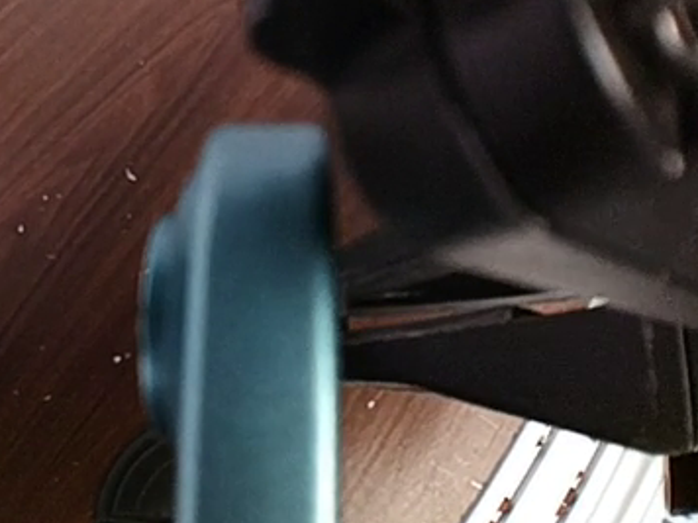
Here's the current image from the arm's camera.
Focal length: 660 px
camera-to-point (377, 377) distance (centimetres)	11.1
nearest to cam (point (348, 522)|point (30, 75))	point (348, 522)
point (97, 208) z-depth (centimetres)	33.2
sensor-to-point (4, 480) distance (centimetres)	27.9
